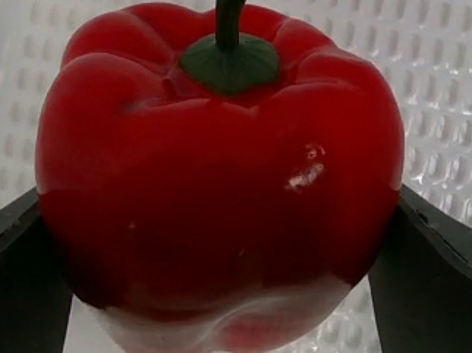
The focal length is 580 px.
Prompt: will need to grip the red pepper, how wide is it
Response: Approx. 7.2 centimeters.

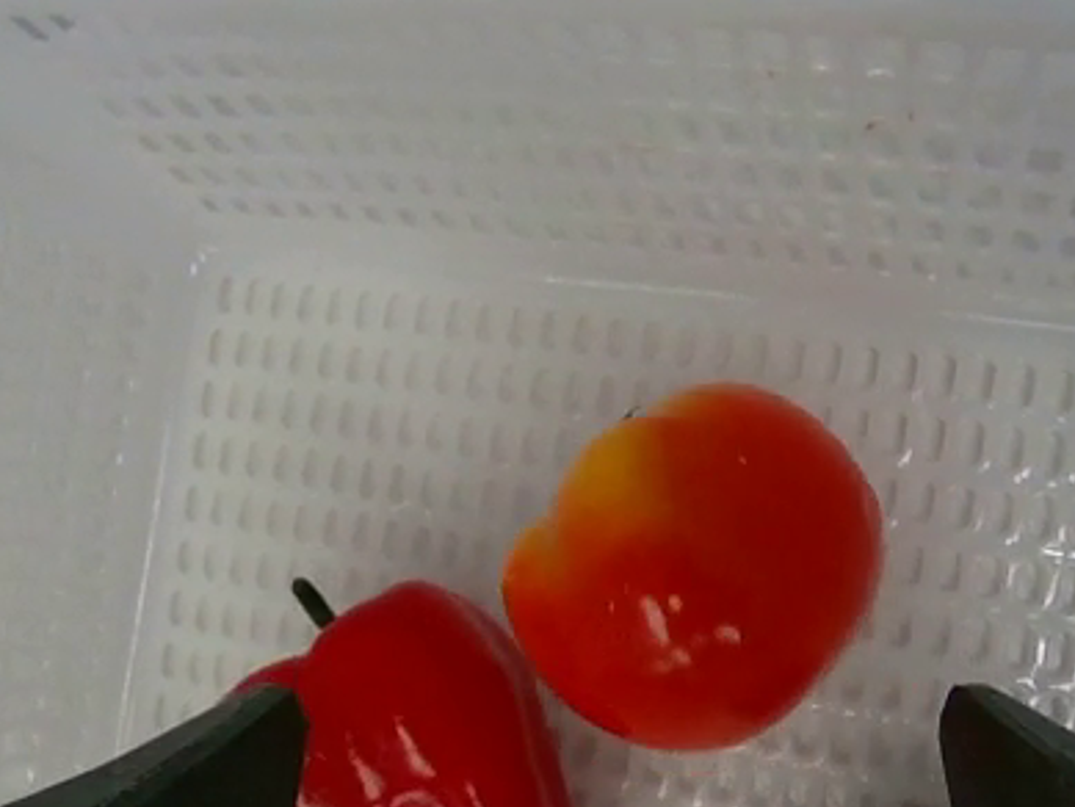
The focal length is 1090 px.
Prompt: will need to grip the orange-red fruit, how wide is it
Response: Approx. 6.7 centimeters.

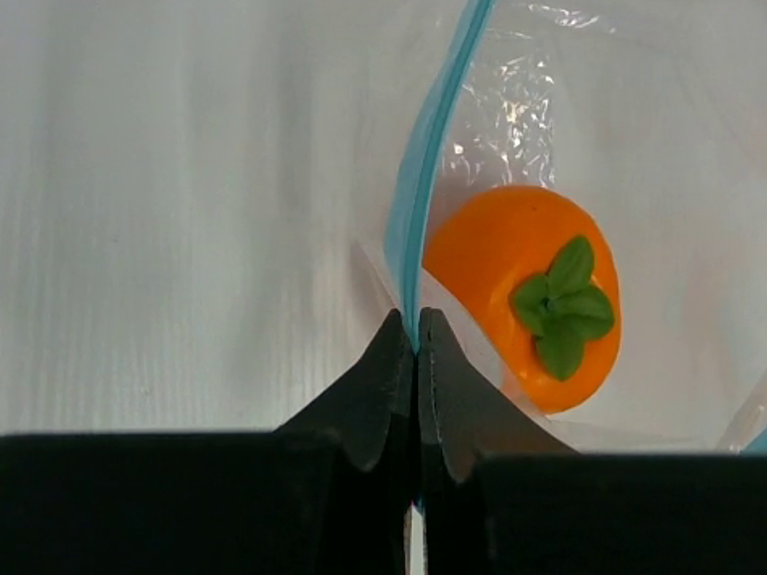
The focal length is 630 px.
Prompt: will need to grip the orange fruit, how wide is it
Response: Approx. 7.9 centimeters.

